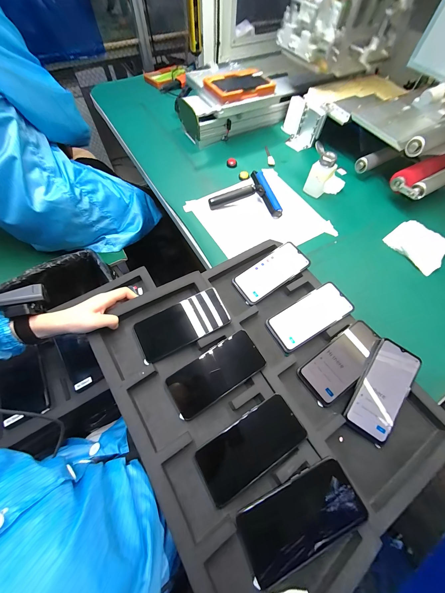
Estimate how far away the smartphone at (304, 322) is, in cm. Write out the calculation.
Opposite edges: (275, 339), (343, 295)
True span across the line of sight: about 16.0 cm
Span in pixels = sqrt((343 - 275)^2 + (339 - 295)^2) = 81 px
Focal length: about 230 px
Distance from the camera = focal length * true span / span in pixels = 230 * 16.0 / 81 = 45.4 cm
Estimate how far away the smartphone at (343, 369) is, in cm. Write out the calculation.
Opposite edges: (310, 390), (375, 332)
True span across the line of sight: about 15.7 cm
Span in pixels = sqrt((375 - 310)^2 + (390 - 332)^2) = 87 px
Distance from the camera = focal length * true span / span in pixels = 230 * 15.7 / 87 = 41.5 cm
